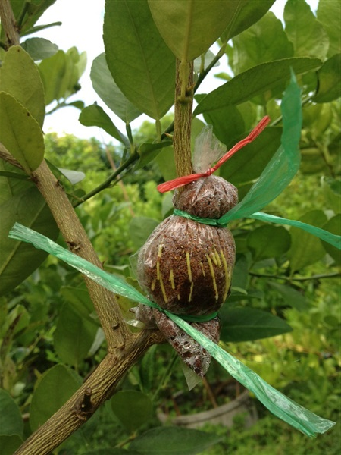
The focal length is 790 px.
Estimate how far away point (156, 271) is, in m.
0.50
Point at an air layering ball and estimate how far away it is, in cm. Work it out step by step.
Location: (192, 252)
Endpoints: (173, 312), (214, 177)
Span in the image = √((214 - 173)² + (312 - 177)²) = 141 px
Physical span ≈ 8.9 cm
Depth = focal length · physical span / span in the image = 790 · 8.9 / 141 = 49.9 cm
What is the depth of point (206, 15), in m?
0.48
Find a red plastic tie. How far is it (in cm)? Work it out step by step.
Location: (219, 162)
Endpoints: (160, 192), (269, 121)
Span in the image = √((269 - 160)² + (192 - 121)²) = 130 px
Physical span ≈ 8.2 cm
Depth = focal length · physical span / span in the image = 790 · 8.2 / 130 = 49.8 cm
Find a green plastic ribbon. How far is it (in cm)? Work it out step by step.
Location: (218, 353)
Endpoints: (16, 223), (325, 430)
Span in the image = √((325 - 16)² + (430 - 223)²) = 372 px
Physical span ≈ 22.5 cm
Depth = focal length · physical span / span in the image = 790 · 22.5 / 372 = 47.8 cm
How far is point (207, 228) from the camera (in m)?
0.51
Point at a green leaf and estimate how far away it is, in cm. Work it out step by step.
Location: (254, 83)
Endpoints: (194, 111), (318, 59)
Span in the image = √((318 - 194)² + (111 - 59)²) = 134 px
Physical span ≈ 10.2 cm
Depth = focal length · physical span / span in the image = 790 · 10.2 / 134 = 60.1 cm
